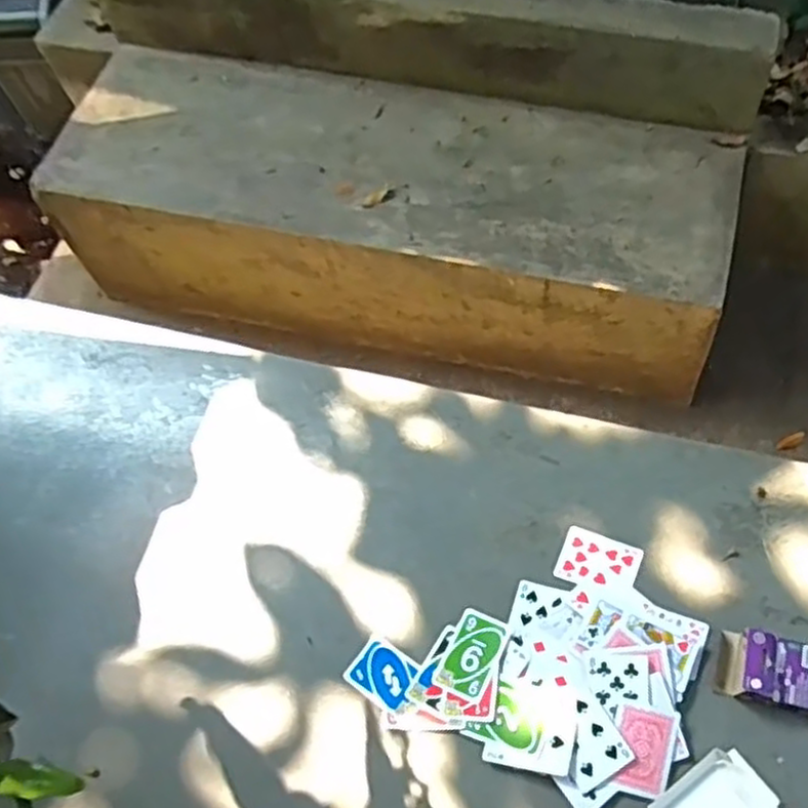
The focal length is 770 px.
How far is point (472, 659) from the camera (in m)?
0.797
